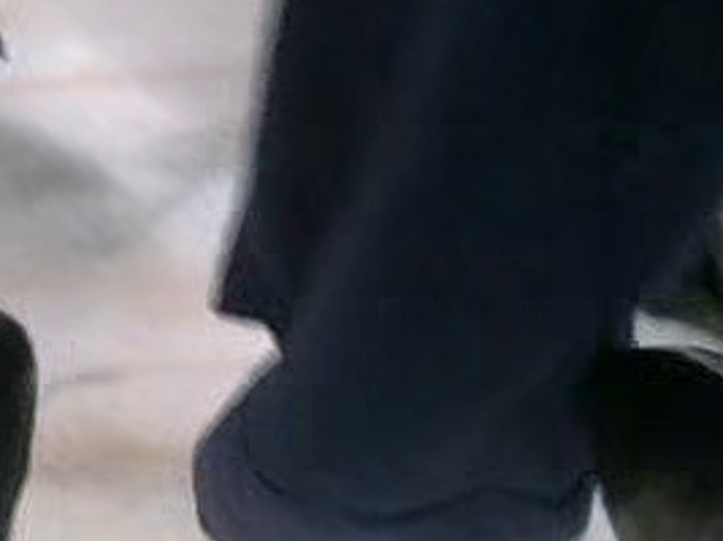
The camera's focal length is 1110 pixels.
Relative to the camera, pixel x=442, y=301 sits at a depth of 0.092 meters.
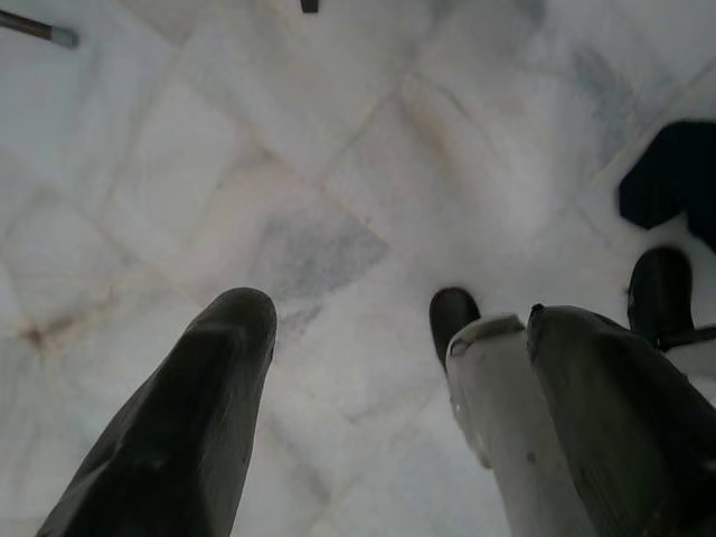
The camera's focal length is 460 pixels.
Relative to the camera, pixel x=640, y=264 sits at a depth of 0.595 meters.
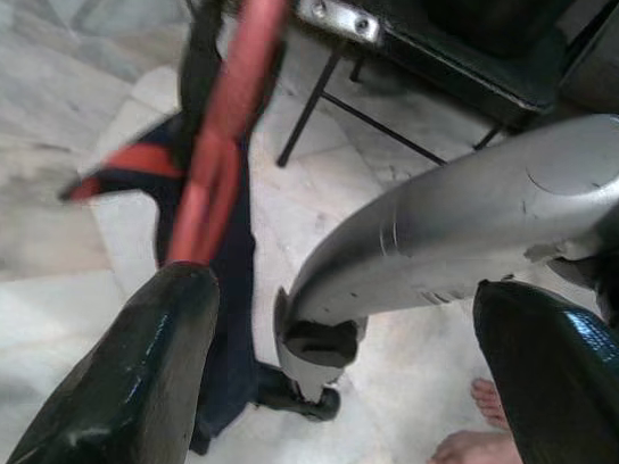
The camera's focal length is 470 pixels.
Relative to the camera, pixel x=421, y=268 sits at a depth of 0.328 meters.
